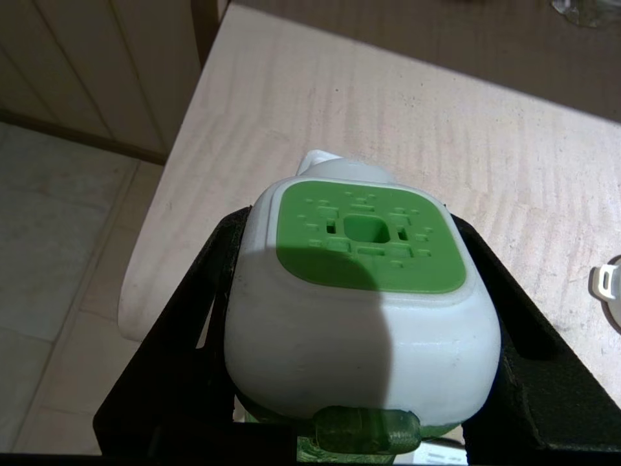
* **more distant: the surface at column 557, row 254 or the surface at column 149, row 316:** The surface at column 557, row 254
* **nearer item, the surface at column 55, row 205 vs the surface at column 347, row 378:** The surface at column 347, row 378
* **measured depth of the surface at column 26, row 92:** 0.90 metres
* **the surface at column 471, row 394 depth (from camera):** 0.07 metres
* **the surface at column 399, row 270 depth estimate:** 0.08 metres
